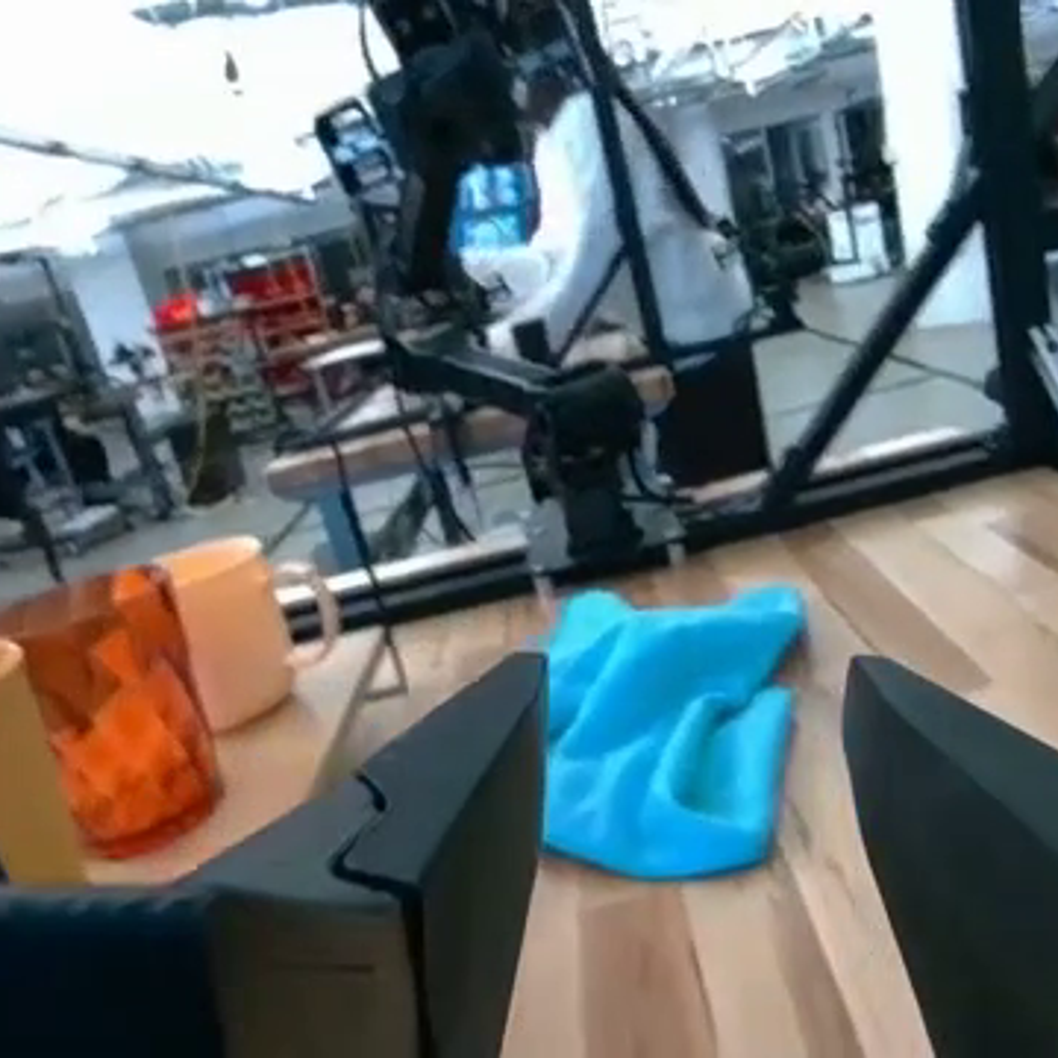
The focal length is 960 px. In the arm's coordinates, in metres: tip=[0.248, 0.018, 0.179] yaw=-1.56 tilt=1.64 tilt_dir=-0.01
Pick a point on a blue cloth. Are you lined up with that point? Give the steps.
Blue cloth: pixel (668, 709)
Spot straight below the gripper: below the picture
Offset right in the picture ~ -0.030 m
Offset up in the picture ~ 0.359 m
Picture right, in the arm's axes = (cos(yaw), sin(yaw)) = (cos(-1.56), sin(-1.56)) = (0.011, -1.000)
Picture up, in the arm's axes = (-sin(yaw), cos(yaw)) = (1.000, 0.011)
Move = offset right * picture right + offset up * picture up = -0.030 * (0.011, -1.000) + 0.359 * (1.000, 0.011) = (0.359, 0.034) m
Goal = tip + move = (0.248, 0.018) + (0.359, 0.034) = (0.607, 0.052) m
Length of the move = sqrt(0.359**2 + 0.034**2) = 0.361 m
Lined up (within 0.02 m)? 0.361 >= 0.02, so no
